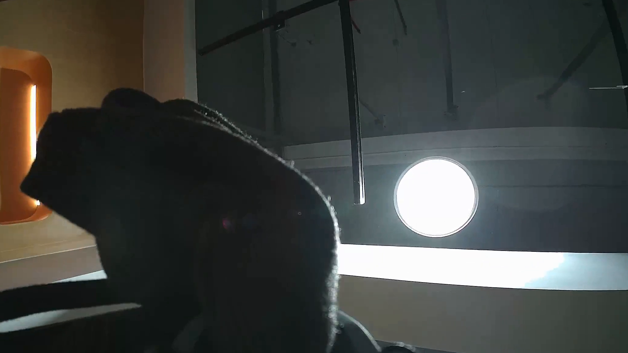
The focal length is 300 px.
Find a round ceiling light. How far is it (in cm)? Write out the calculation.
Pixel: (436, 194)
Edge pixels: (394, 197), (477, 197)
Apparent size = 477 - 394 = 83 px
Actual size ~ 43.4 cm
Depth = focal length * actual size / apparent size = 300 * 43.4 / 83 = 156.9 cm
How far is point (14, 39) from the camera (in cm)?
126.3
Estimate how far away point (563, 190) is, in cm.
255.9
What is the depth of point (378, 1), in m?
3.066
